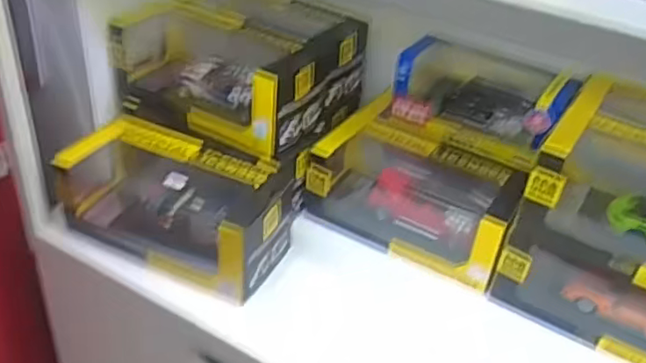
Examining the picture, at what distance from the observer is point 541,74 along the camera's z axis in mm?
846

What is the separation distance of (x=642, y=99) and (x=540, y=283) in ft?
0.975

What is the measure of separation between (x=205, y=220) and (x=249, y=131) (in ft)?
0.413

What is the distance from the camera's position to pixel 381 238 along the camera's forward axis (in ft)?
2.568

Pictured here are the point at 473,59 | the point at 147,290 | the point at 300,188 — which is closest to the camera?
the point at 147,290

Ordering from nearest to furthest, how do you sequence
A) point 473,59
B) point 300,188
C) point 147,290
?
point 147,290 < point 300,188 < point 473,59

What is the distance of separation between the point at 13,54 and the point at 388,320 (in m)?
0.513

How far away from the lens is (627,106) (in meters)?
0.818

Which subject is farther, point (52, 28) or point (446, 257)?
point (52, 28)

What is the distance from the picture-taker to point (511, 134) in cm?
78.3

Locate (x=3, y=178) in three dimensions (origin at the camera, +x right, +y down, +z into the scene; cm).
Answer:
(-40.1, -0.4, 79.3)

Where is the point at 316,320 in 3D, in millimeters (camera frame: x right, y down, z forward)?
(-8, 173, 789)

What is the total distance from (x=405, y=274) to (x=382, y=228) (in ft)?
0.208

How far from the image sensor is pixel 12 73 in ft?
2.153

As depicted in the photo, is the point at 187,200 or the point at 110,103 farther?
the point at 110,103

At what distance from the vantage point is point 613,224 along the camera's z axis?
0.644m

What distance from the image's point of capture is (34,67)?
85.7 cm

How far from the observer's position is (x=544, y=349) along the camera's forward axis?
697mm

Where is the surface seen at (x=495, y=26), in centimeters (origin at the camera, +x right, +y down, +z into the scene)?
(23.4, -21.0, 85.8)

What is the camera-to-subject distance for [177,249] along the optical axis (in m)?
0.691

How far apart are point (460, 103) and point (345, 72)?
0.159 meters

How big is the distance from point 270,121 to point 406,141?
0.645ft
